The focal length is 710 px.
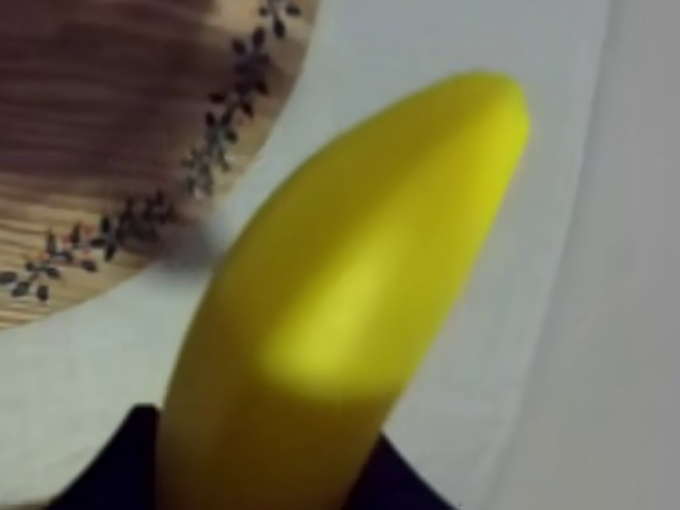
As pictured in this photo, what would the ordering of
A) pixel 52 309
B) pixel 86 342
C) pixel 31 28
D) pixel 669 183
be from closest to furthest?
1. pixel 31 28
2. pixel 52 309
3. pixel 86 342
4. pixel 669 183

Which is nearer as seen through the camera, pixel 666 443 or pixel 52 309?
pixel 52 309

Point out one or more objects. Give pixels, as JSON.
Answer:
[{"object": "banana", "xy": [353, 324]}]

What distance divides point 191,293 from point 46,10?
14.3cm

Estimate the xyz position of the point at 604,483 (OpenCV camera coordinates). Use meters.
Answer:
(0.187, 0.158, 0.455)

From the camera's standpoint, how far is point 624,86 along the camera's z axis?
40.7cm

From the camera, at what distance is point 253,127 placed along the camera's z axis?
0.964 ft

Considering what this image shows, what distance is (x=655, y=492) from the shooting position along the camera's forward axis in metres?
0.425

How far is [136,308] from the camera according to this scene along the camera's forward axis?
31.0 cm

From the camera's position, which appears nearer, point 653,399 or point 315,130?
point 315,130

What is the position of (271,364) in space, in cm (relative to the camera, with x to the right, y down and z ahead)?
(-0.8, 1.3, 8.7)

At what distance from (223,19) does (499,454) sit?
1.208 feet

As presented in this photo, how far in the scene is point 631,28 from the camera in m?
0.394

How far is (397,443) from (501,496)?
5.66 inches

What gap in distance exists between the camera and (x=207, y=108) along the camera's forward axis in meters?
0.283

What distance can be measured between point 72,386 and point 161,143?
12.0 cm

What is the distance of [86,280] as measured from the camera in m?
0.278

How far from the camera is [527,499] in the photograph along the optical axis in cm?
50.5
